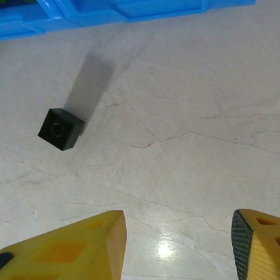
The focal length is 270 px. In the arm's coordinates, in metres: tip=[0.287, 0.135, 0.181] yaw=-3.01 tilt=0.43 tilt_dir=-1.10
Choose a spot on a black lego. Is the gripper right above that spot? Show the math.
Black lego: pixel (61, 128)
Spot straight below the gripper: (205, 151)
Offset right in the image ≈ -0.139 m
Offset up in the image ≈ 0.024 m
Image right, in the arm's axes = (cos(yaw), sin(yaw)) = (cos(-3.01), sin(-3.01)) = (-0.991, -0.131)
Image up, in the arm's axes = (-sin(yaw), cos(yaw)) = (0.131, -0.991)
Move = offset right · image right + offset up · image up = -0.139 · (-0.991, -0.131) + 0.024 · (0.131, -0.991) = (0.141, -0.006) m
Goal = tip + move = (0.287, 0.135) + (0.141, -0.006) = (0.428, 0.129) m
Length of the move = √(0.141² + (-0.006)²) = 0.141 m
Lined up (within 0.02 m)? 0.141 ≥ 0.02, so no
